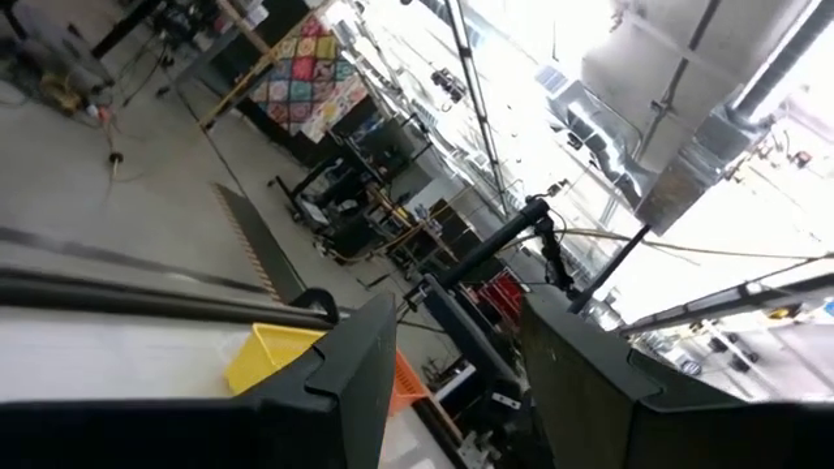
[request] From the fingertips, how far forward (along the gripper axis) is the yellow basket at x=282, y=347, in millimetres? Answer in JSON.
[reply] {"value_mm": 289}
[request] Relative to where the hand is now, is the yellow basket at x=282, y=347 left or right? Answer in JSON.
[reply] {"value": "left"}
